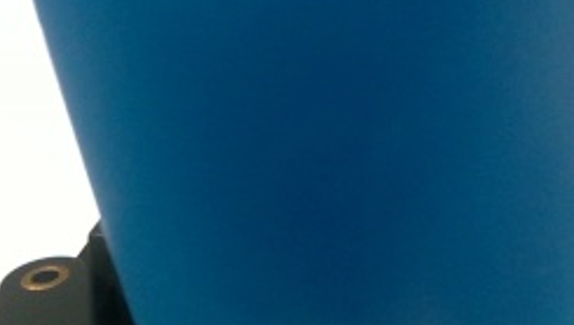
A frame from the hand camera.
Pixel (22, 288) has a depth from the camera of 7.3 cm.
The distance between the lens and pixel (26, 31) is 29.1 cm.
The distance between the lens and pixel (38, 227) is 16.6 cm.
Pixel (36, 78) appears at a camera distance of 24.5 cm.
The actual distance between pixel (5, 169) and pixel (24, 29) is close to 13.9 cm.
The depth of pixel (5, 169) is 19.0 cm.
